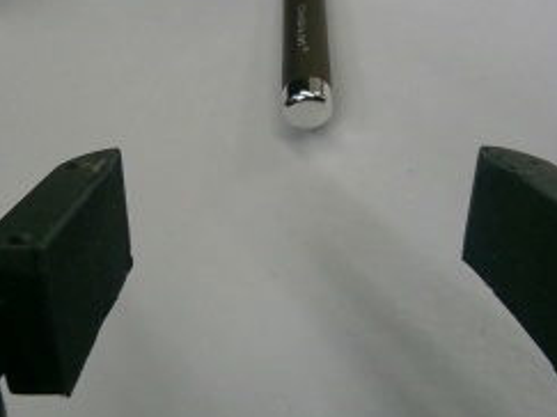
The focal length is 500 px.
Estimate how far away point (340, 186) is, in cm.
17.9
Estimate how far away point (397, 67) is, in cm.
20.1
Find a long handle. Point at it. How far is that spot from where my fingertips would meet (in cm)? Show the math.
Where the fingertips would meet: pixel (302, 218), depth ≈ 11.2 cm
Long handle: pixel (306, 24), depth ≈ 19.8 cm
Ahead = object depth - fingertip depth = 19.8 - 11.2 = 8.6 cm
Right of the fingertips ≈ 0.8 cm
Down from the fingertips ≈ -7.2 cm
Total distance = √(ahead² + right² + down²) = √(8.6² + 0.8² + (-7.2)²) = 11.2 cm
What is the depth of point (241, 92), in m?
0.213
